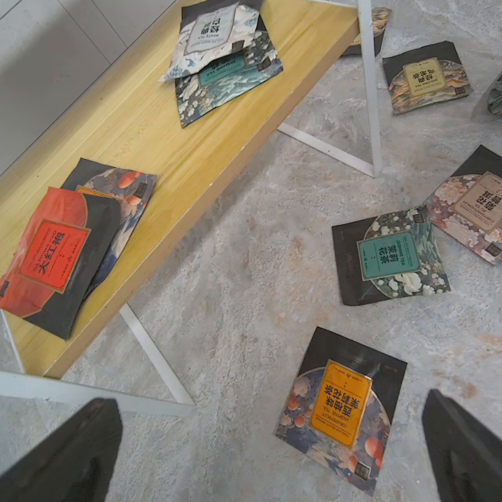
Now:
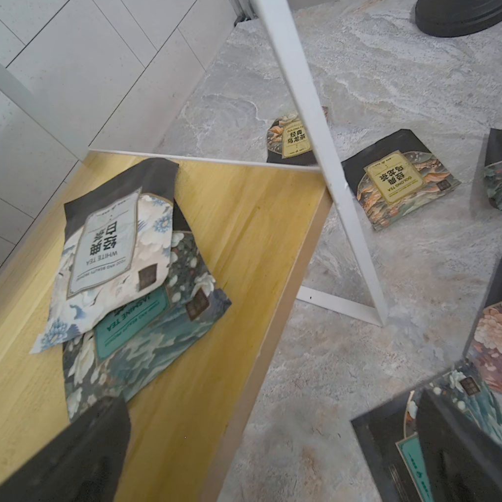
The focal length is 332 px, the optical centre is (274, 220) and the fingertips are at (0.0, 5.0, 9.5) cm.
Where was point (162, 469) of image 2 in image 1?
[225, 138]
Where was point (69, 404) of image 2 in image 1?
[179, 108]
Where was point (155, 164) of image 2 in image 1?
out of view
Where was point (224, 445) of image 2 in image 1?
[259, 133]
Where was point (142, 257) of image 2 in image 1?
[235, 37]
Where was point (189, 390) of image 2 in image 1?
[250, 105]
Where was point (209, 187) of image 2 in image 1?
[283, 11]
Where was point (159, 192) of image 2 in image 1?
[251, 5]
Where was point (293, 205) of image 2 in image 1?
[334, 25]
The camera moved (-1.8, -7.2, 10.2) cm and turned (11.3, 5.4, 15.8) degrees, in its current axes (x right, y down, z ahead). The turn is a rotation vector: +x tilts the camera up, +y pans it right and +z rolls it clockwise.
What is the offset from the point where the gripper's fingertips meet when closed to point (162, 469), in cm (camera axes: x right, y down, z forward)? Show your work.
Same point in image 1: (225, 138)
Lens distortion: small, but non-square pixels can throw off triangulation
Depth ~ 10.0 cm
Right of the camera ~ -3.3 cm
Down from the camera ~ 7.0 cm
From the fingertips = (right, down, depth) - fingertips = (-3.3, 7.0, 10.0) - (0.0, 5.0, 9.5) = (-3.3, 2.0, 0.5) cm
If I closed now, would that point be between the fingertips? no
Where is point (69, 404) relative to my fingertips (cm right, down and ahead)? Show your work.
Same point in image 1: (179, 108)
Lens distortion: small, but non-square pixels can throw off triangulation
Depth ~ 12.5 cm
Right of the camera ~ -7.7 cm
Down from the camera ~ 6.5 cm
From the fingertips = (right, down, depth) - fingertips = (-7.7, 6.5, 12.5) - (0.0, 5.0, 9.5) = (-7.7, 1.5, 3.0) cm
If I closed now, would that point be between the fingertips? no
